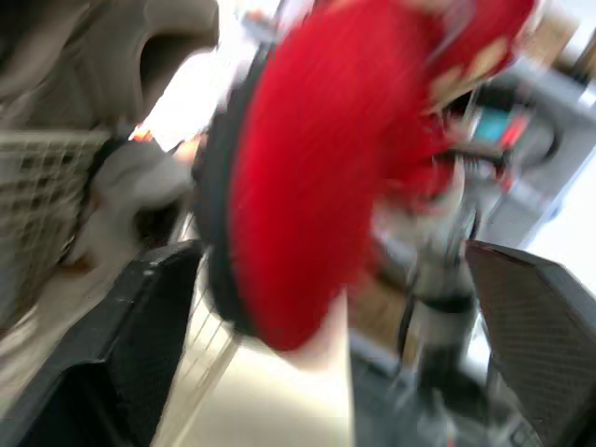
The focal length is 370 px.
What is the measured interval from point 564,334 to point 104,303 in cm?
8.1

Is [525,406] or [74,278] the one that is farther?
[74,278]

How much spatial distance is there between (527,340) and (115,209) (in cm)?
19.7

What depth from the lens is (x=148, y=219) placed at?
0.690 ft

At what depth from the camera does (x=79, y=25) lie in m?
0.191

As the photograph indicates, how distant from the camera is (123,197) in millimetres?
202

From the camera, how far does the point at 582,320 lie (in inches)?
2.39

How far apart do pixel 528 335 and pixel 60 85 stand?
0.232 metres

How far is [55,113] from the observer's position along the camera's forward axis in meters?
0.199

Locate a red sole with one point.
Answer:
[298,187]

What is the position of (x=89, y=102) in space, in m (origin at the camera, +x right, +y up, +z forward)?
(-0.116, 0.066, 0.204)

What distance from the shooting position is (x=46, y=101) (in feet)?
0.643

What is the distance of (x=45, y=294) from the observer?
0.753ft

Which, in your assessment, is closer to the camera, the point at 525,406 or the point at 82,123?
the point at 525,406

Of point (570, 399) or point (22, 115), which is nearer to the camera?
point (570, 399)

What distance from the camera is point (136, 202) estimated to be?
0.201 m

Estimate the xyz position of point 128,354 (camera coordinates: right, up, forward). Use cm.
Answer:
(-2.8, -2.2, 6.1)

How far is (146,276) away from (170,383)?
2.5cm
